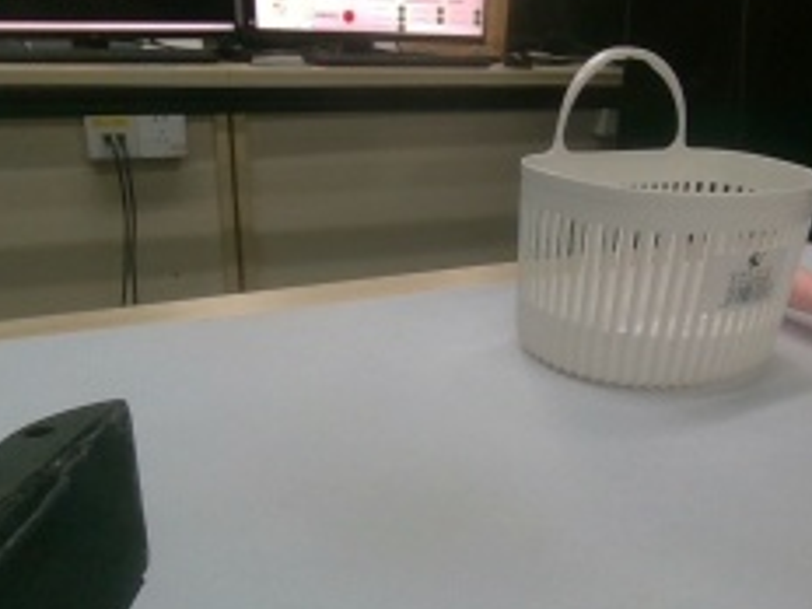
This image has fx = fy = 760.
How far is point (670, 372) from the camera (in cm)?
37.4
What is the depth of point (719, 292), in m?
0.356
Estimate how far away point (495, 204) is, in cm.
174.1
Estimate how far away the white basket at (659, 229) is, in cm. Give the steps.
Real span ≈ 13.9 cm
Edges: (523, 185), (793, 271)
Apparent span = √((793 - 523)² + (271 - 185)²) = 283 px
Distance = focal length · real span / apparent span = 760 · 13.9 / 283 = 37.3 cm
